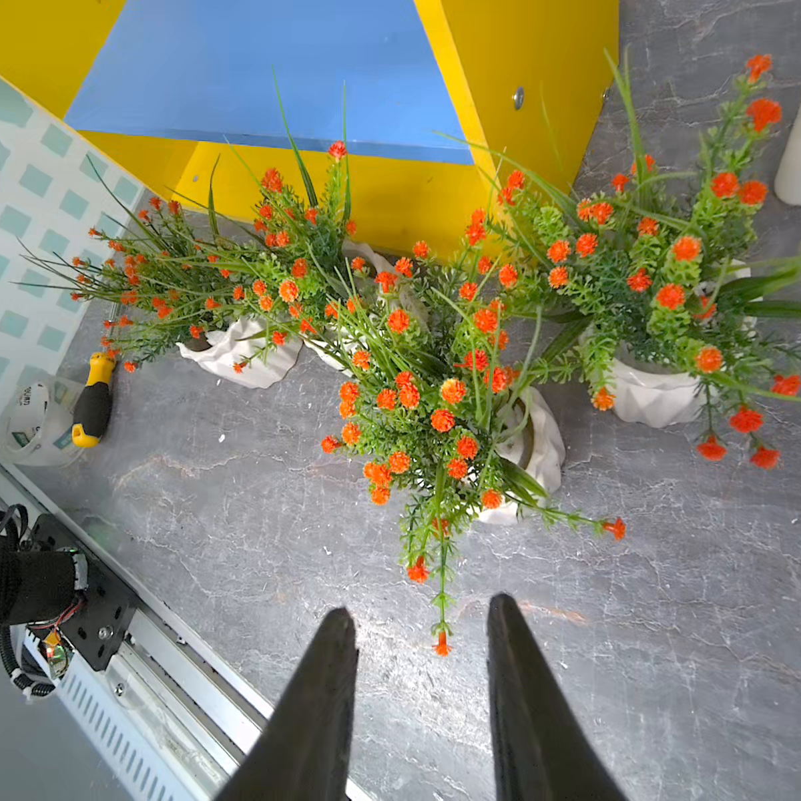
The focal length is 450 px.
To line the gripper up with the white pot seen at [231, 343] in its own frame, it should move 15 cm to the left and 5 cm down.
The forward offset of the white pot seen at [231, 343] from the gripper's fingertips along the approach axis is 29 cm.
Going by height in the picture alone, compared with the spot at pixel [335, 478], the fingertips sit lower.
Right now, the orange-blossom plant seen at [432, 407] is 10 cm from the gripper tips.
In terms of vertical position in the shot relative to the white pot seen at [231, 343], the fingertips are further down.
